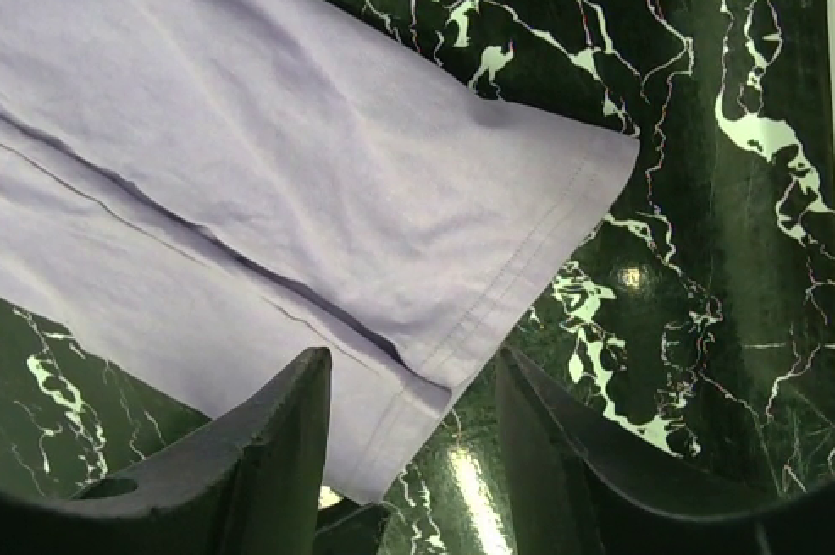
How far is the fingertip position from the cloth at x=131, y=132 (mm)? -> roughly 209 millimeters
